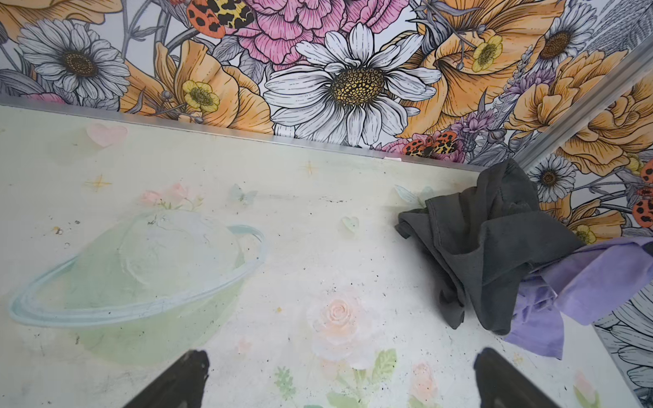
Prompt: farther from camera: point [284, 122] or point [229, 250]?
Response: point [284, 122]

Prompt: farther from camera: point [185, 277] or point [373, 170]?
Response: point [373, 170]

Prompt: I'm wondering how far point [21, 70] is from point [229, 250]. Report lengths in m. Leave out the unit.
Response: 0.411

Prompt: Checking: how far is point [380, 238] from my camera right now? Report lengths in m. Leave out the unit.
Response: 0.515

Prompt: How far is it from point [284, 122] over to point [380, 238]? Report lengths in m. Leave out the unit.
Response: 0.296

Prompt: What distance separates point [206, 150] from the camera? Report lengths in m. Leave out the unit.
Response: 0.508

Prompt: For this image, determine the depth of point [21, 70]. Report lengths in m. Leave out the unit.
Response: 0.454

